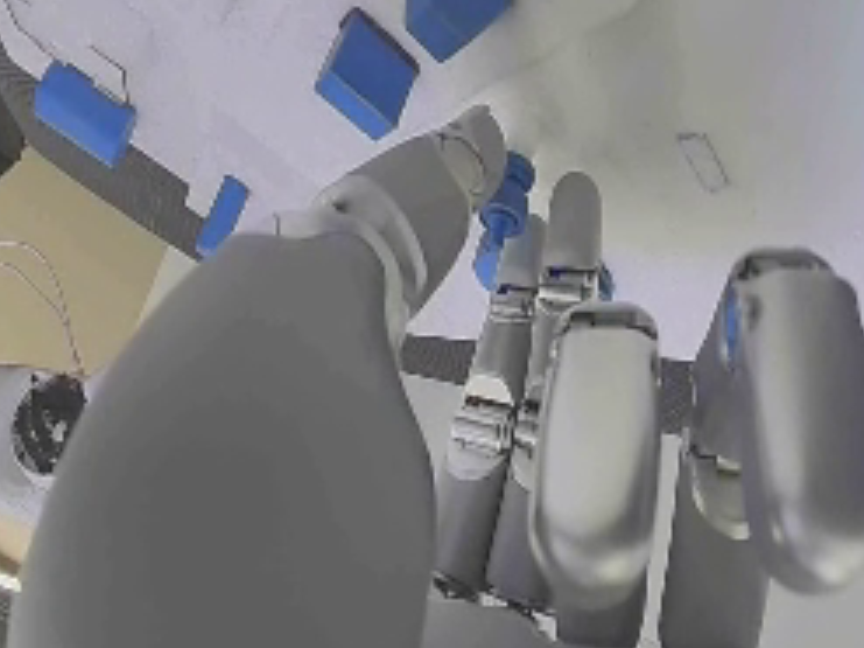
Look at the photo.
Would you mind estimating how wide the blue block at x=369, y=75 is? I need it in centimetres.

Around 2.0 cm, I'd say.

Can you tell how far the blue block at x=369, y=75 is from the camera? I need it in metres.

Around 0.110 m.

